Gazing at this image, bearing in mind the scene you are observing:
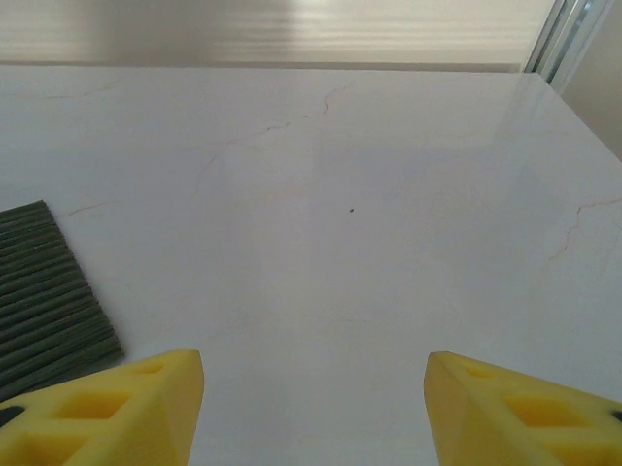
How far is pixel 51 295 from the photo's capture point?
205 mm

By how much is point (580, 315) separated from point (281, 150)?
0.763 ft

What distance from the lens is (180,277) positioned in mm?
224

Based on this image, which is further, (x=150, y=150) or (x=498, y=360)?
(x=150, y=150)

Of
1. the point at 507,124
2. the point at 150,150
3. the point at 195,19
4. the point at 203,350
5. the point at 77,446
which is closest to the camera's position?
the point at 77,446

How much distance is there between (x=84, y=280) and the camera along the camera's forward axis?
0.21 m

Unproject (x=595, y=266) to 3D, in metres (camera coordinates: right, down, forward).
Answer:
(0.182, 0.021, 0.240)

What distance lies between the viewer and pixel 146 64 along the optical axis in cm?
41.6

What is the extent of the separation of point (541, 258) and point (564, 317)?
1.71 inches

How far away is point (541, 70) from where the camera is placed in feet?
1.42

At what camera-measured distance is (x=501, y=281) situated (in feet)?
0.76

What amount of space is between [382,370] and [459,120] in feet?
0.86

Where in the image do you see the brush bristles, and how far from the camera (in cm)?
[44,291], 20.8 cm

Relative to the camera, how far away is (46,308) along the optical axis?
19.9cm

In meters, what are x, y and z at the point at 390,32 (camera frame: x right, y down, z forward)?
(0.088, -0.217, 0.410)

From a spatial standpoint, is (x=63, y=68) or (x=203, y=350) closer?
(x=203, y=350)

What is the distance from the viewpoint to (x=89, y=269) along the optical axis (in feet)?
0.74

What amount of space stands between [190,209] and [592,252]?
27.1 cm
